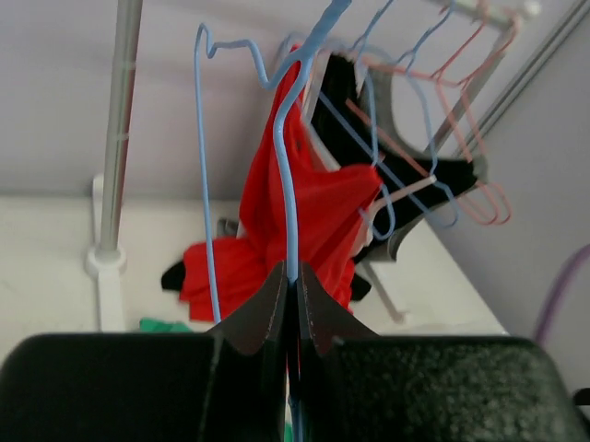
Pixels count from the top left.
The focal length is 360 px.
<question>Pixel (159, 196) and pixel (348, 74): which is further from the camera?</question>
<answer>I think pixel (159, 196).</answer>
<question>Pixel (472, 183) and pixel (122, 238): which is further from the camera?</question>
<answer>I think pixel (122, 238).</answer>
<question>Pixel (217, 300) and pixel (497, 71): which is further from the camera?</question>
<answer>I think pixel (497, 71).</answer>
